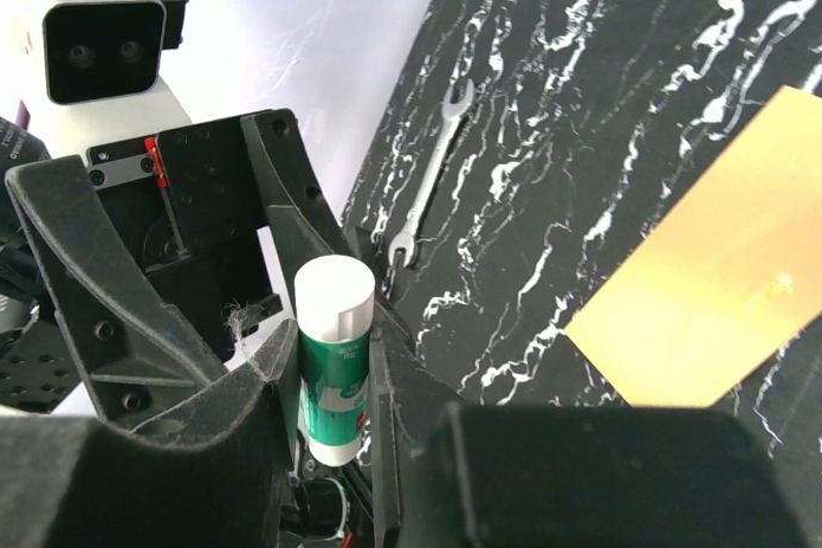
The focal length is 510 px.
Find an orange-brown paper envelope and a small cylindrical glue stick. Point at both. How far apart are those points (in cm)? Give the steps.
Orange-brown paper envelope: pixel (746, 260), depth ≈ 32.2 cm
Small cylindrical glue stick: pixel (335, 281), depth ≈ 12.6 cm
Offset in the image plane ≈ 25.1 cm
Depth offset = 32.2 − 12.6 = 19.6 cm
Distance = √(offset in the image plane² + depth offset²) = √(25.1² + 19.6²) = 31.8 cm
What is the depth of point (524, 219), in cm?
47.4
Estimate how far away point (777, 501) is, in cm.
3.0
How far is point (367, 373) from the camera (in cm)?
14.5
